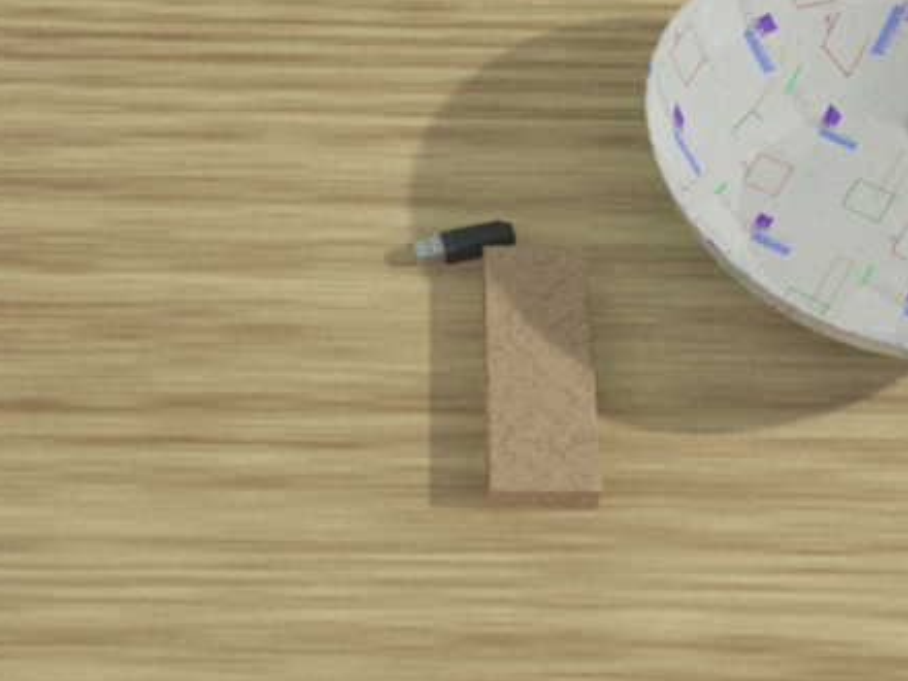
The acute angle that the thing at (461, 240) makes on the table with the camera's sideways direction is 16°.
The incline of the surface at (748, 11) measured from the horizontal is 57°.
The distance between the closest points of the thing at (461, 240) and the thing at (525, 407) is 0.4 centimeters.
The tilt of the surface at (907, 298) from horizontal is 0°.
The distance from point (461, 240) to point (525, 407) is 8.6 centimeters.
